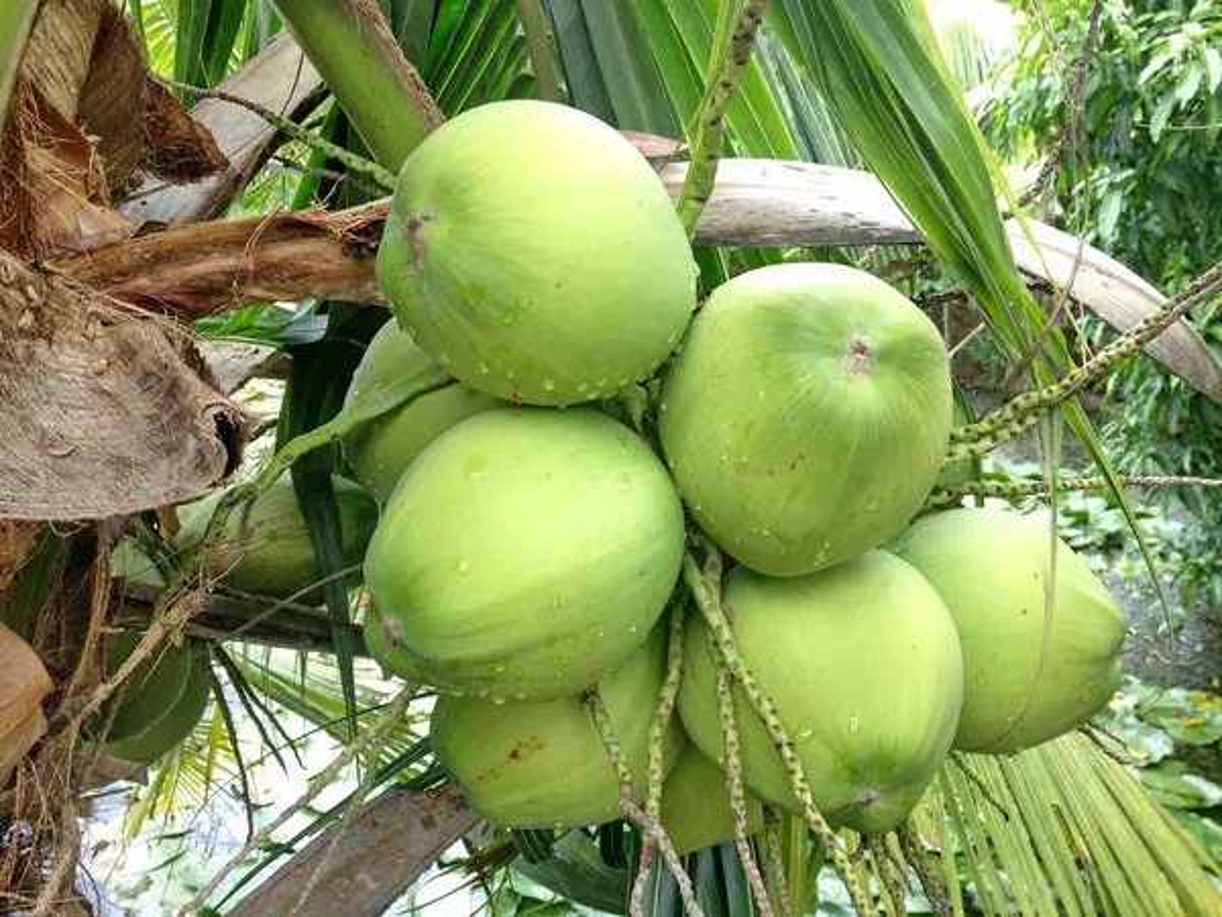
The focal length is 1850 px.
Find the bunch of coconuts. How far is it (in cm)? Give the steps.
Location: (614, 502)
Edges: (377, 265), (1045, 738)
Apparent size = √((1045 - 377)² + (738 - 265)²) = 819 px
Actual size ≈ 53.3 cm
Depth = focal length × actual size / apparent size = 1850 × 53.3 / 819 = 120.4 cm
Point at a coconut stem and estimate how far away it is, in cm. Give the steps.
Location: (654, 744)
Edges: (638, 911), (679, 602)
Apparent size = √((679 - 638)² + (911 - 602)²) = 312 px
Actual size ≈ 20.5 cm
Depth = focal length × actual size / apparent size = 1850 × 20.5 / 312 = 121.6 cm
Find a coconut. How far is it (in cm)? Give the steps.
Location: (528, 551)
Edges: (394, 632), (662, 469)
Apparent size = √((662 - 394)² + (632 - 469)²) = 314 px
Actual size ≈ 20.0 cm
Depth = focal length × actual size / apparent size = 1850 × 20.0 / 314 = 117.8 cm
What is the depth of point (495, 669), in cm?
117.8
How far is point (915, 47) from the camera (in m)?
1.215
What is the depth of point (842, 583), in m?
1.243
